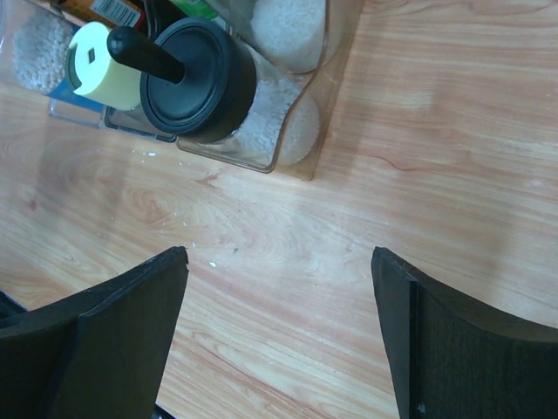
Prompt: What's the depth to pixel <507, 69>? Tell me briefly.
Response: Relative to the camera, pixel <507, 69> sits at a depth of 8.6 in.

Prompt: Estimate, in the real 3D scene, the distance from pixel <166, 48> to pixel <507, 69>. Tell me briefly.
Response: Pixel <507, 69> lies at a distance from pixel <166, 48> of about 7.8 in.

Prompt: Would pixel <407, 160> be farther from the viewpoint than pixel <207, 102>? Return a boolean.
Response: True

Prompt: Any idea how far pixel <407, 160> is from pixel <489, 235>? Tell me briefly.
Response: Going straight from pixel <407, 160> to pixel <489, 235> covers 2.7 in.

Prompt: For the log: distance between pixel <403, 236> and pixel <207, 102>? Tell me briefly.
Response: In the real scene, pixel <403, 236> and pixel <207, 102> are separated by 5.8 in, point to point.

